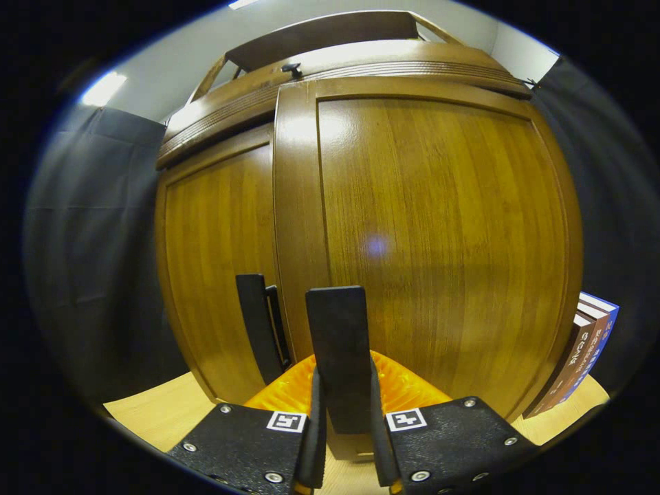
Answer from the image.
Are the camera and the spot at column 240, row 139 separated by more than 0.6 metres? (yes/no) No
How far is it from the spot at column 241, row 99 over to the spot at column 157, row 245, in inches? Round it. 11 inches
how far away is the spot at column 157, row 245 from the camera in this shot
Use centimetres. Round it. 29 centimetres
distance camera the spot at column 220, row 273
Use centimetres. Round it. 24 centimetres
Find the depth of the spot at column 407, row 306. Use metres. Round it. 0.16 metres
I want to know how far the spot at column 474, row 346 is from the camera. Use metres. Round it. 0.15 metres
